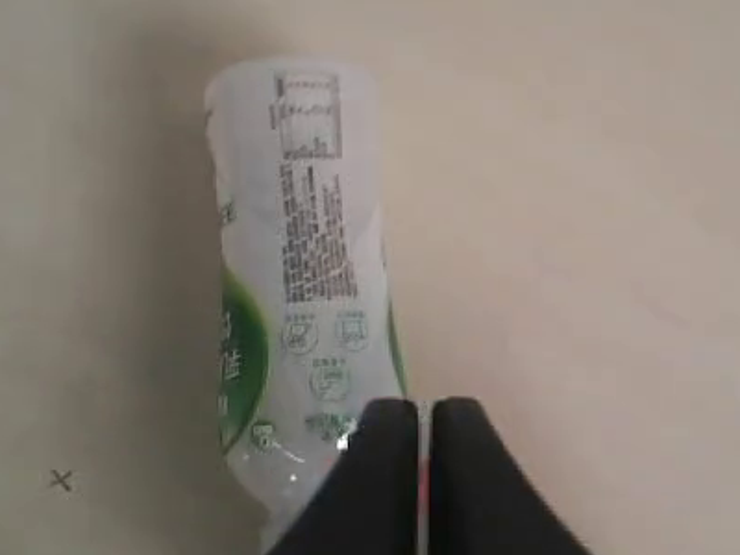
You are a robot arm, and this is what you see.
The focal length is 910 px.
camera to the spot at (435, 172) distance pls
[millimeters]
The camera is 371 millimeters from the spot at (435, 172).
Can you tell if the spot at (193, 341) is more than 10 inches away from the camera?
Yes.
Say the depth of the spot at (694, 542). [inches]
About 13.3 inches from the camera.
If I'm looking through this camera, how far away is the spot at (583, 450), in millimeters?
Somewhere near 346 millimeters.
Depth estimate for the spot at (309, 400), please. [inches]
That's 11.3 inches.
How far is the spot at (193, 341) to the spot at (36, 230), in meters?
Somewhere around 0.076 meters.
